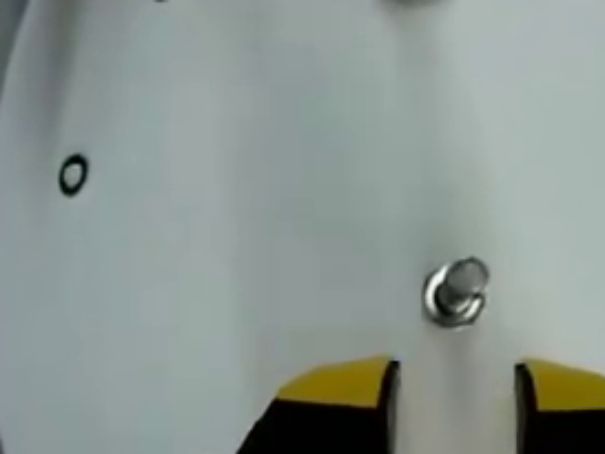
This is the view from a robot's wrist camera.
Q: Am I right that the spot at (107, 293) is closer to the camera than the spot at (513, 235), or not? Write 1 for yes and 0 for no.
A: 0
Q: Next, the distance between the spot at (282, 47) and the spot at (107, 293).
A: Straight line: 0.120 metres.
Q: If I'm looking through this camera, how far away is the spot at (577, 87)?
A: Estimated at 0.146 metres.
Q: Give the depth of the spot at (191, 171) relative to the camera.
A: 0.176 metres from the camera.
Q: Say the depth of the spot at (264, 397).
A: 0.151 metres.
Q: Which sits closer to the camera, the spot at (435, 182) or the spot at (282, 47), in this frame?
A: The spot at (435, 182), by the look of it.
Q: How distant is the spot at (513, 235) from the spot at (191, 171)?
A: About 0.118 metres.
